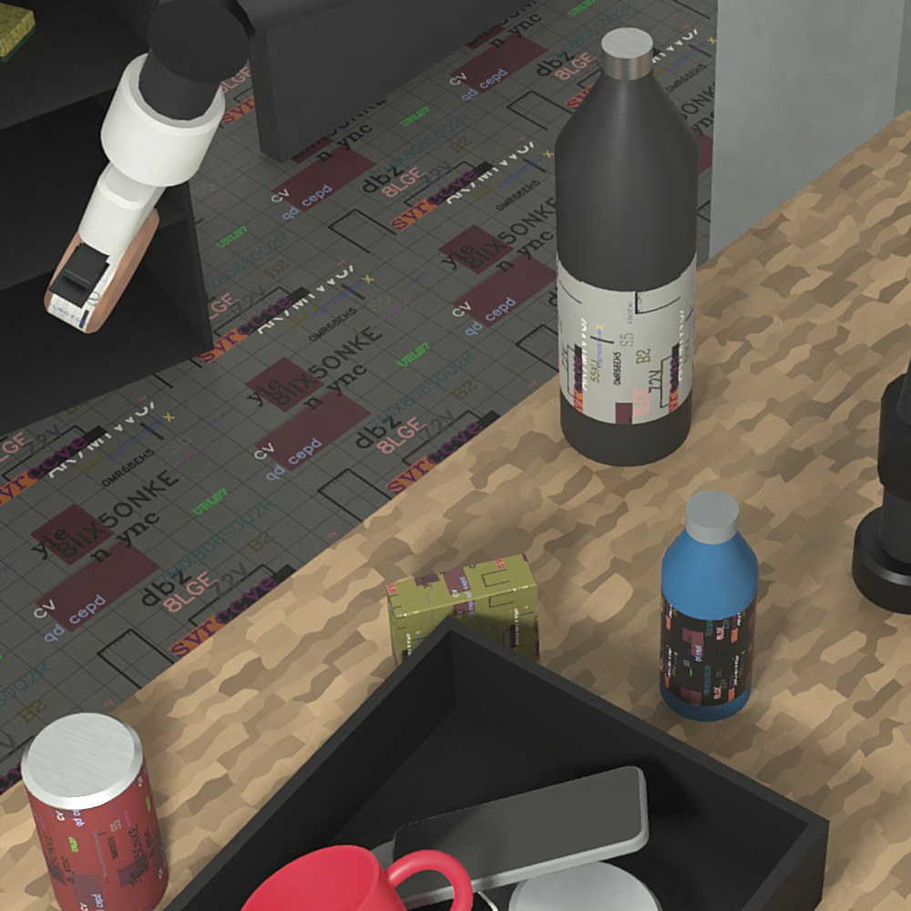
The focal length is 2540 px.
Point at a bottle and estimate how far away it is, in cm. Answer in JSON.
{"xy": [708, 612], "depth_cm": 145.2}
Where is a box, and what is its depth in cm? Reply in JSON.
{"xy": [469, 601], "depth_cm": 150.6}
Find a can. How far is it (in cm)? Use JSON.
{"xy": [96, 814], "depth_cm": 135.8}
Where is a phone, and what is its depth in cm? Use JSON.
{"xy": [528, 834], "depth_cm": 138.1}
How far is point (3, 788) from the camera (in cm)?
249.2
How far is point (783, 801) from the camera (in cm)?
138.7
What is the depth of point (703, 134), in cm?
316.1
